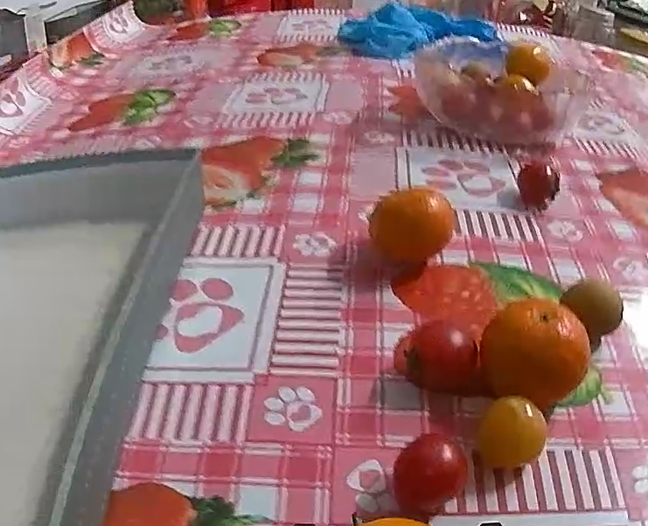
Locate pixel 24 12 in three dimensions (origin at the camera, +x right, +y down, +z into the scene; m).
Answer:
(-1.100, -0.987, 1.622)

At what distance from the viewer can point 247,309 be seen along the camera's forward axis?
0.22 m

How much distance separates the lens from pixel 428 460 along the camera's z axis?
0.14 meters

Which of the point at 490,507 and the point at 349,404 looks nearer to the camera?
the point at 490,507

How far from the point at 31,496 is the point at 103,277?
0.11 m

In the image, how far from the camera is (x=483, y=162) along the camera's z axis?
0.33 m

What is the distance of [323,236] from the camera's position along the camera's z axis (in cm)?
26.2

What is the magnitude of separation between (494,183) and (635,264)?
9.4 cm

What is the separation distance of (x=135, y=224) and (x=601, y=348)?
0.753ft

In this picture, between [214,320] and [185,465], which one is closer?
[185,465]

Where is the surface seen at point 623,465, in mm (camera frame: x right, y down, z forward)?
(104, 66, 156)

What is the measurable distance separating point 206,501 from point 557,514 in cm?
11.2

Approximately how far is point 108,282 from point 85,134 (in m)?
0.21

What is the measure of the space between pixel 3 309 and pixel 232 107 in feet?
0.77

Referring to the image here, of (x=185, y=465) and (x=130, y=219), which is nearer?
(x=185, y=465)

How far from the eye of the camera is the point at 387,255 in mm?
232

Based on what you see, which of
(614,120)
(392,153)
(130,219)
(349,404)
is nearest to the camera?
(349,404)

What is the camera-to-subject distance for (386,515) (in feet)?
0.49

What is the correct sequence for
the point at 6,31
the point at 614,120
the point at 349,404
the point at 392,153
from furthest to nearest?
the point at 6,31, the point at 614,120, the point at 392,153, the point at 349,404

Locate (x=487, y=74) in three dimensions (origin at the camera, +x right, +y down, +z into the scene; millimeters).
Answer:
(119, -152, 392)

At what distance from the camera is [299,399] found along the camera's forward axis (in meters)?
0.18

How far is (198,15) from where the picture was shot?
6.309ft

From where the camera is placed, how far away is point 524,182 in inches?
11.21
